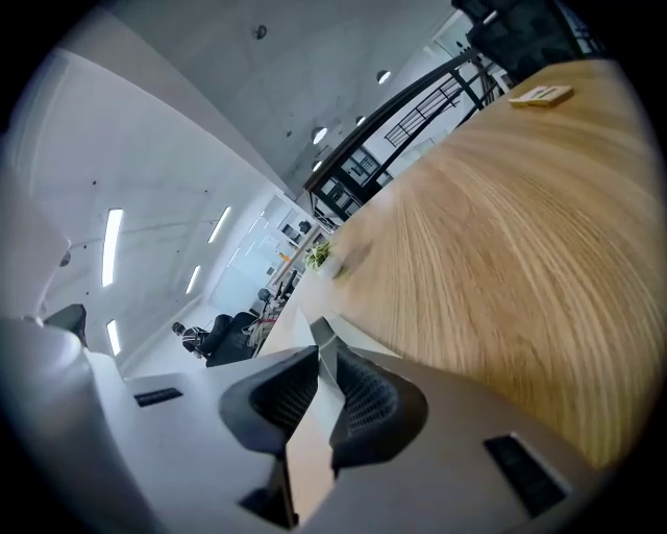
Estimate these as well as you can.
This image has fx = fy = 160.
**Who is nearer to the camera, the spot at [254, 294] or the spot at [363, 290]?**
the spot at [363, 290]

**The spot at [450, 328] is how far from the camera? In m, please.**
about 0.099 metres

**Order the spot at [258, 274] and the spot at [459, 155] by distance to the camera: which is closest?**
the spot at [459, 155]

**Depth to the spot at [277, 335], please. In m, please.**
about 0.418 metres

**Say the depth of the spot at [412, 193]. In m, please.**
about 0.302 metres

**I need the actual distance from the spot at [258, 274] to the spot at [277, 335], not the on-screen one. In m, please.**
about 5.203 metres

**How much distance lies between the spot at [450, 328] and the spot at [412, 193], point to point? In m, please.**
about 0.303 metres

